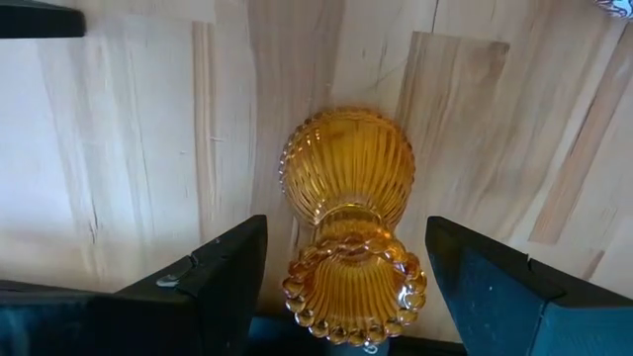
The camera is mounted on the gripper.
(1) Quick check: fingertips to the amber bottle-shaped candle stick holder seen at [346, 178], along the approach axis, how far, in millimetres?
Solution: ~27 mm
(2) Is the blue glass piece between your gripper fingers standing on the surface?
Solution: The glass piece is amber, not blue.
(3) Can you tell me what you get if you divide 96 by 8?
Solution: Dividing 96 by 8 gives 12.
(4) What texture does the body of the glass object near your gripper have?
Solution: Ribbed, with beaded edges.
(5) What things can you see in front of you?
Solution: I can see an amber glass holder on a wooden surface, my dark gripper fingers, a dark object at the upper left and part of a shiny patterned item at the upper right.
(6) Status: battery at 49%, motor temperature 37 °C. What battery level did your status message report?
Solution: The status message reported a battery level of 49%.
